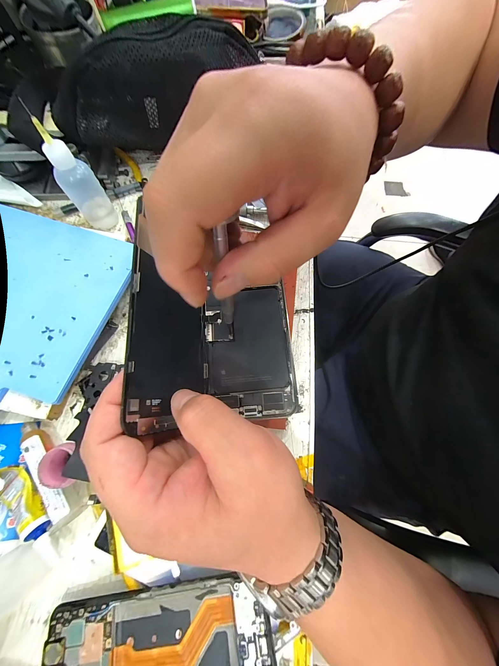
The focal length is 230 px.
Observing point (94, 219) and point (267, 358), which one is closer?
point (267, 358)

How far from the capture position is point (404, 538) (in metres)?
0.290

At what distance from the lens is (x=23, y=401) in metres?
0.203

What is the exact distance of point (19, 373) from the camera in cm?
20.3

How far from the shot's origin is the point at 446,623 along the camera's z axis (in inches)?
6.28

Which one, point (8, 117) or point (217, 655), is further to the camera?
point (8, 117)

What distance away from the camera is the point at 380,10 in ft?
3.832

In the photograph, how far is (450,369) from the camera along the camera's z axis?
0.692 ft

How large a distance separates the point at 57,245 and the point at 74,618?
31.6cm

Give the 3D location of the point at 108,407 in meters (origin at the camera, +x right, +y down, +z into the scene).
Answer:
(-0.071, 0.038, 0.117)

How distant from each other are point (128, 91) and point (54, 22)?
20.6cm

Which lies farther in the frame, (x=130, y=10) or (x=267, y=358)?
(x=130, y=10)

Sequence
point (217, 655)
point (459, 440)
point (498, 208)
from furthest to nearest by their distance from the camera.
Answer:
point (498, 208)
point (459, 440)
point (217, 655)

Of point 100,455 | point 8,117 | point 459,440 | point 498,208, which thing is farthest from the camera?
point 8,117

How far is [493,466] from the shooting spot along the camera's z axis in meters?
0.169

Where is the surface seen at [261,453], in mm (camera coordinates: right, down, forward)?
(6, 57, 109)

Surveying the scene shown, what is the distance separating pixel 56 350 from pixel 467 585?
518 mm

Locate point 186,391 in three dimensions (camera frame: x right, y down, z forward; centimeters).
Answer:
(-3.9, 3.6, 14.1)

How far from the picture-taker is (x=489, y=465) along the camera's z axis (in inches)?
6.73

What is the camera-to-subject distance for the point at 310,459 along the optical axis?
0.208 metres

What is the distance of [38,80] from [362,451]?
713 millimetres

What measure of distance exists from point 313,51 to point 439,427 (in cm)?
28.5

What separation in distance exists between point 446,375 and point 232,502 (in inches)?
8.76
